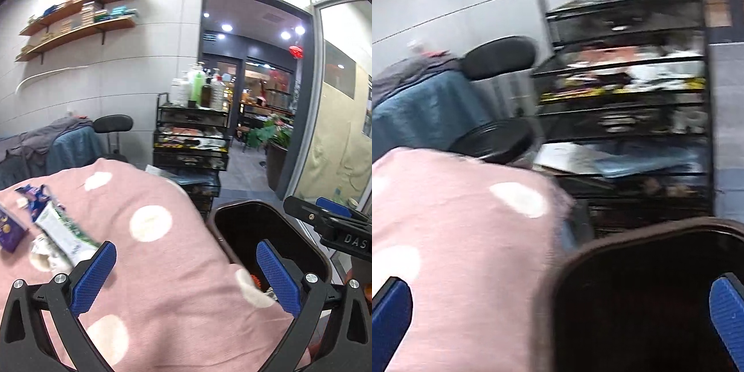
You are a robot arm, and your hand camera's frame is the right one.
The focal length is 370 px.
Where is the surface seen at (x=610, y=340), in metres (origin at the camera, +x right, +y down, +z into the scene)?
(0.060, 0.181, 0.405)

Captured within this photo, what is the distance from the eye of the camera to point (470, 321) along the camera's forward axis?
250 mm

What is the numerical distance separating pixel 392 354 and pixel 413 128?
1107mm

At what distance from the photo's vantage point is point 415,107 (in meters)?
1.102

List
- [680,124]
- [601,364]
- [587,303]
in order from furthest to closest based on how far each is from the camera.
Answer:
[680,124]
[601,364]
[587,303]

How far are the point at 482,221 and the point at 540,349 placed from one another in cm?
13.9

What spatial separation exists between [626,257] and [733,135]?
1.878 meters

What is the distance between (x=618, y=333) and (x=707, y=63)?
1.610ft

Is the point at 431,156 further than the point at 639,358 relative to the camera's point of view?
Yes

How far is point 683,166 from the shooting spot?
745 mm

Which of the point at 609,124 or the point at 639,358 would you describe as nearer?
the point at 639,358

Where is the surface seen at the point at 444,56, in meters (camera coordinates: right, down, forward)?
(-0.442, -0.505, 1.341)

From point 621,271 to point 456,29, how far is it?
1362 millimetres

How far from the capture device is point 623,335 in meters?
0.405

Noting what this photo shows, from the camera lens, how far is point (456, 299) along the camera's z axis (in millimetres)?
262

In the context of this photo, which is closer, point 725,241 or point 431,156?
point 725,241

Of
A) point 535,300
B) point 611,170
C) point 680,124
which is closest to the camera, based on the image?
point 535,300

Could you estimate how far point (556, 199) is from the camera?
1.623 feet

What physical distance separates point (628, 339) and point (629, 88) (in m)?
0.428

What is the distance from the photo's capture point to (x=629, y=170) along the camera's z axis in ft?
2.409

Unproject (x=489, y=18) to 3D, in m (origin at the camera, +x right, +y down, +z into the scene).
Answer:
(-0.268, -0.651, 1.328)

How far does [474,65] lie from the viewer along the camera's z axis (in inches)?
52.32

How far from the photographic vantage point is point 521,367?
25.0 centimetres
